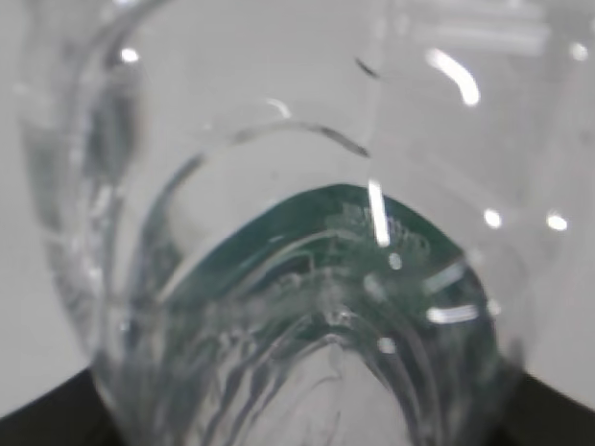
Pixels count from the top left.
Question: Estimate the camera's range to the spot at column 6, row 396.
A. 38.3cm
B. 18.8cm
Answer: A

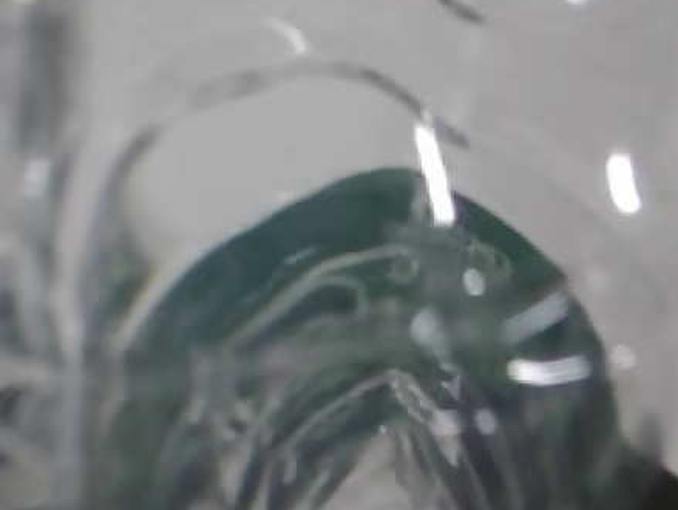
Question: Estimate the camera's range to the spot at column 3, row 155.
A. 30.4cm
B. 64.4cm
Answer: A

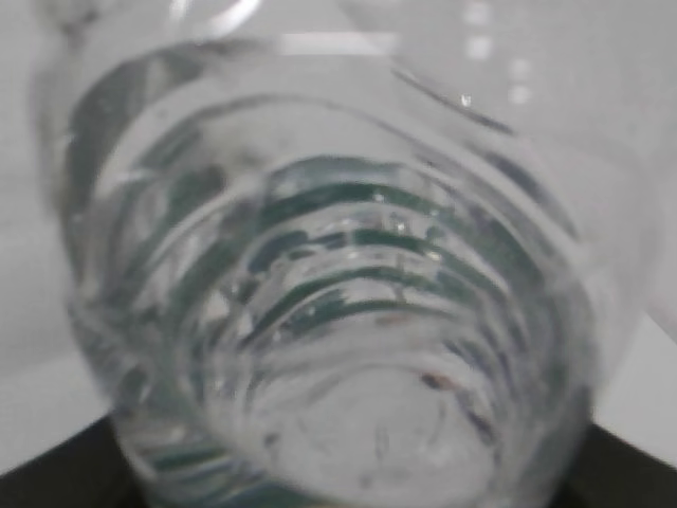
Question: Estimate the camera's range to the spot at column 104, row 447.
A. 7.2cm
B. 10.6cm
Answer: A

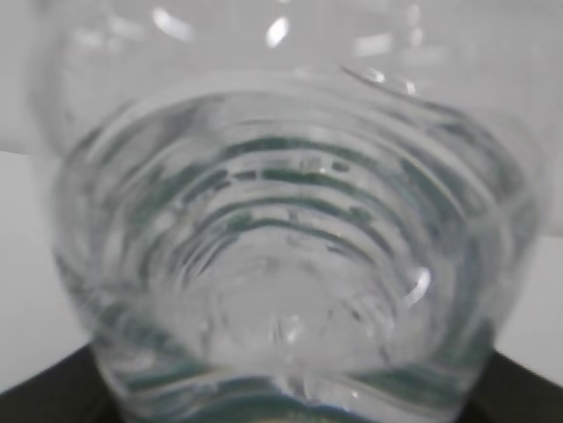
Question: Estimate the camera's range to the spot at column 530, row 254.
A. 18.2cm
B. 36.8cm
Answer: B

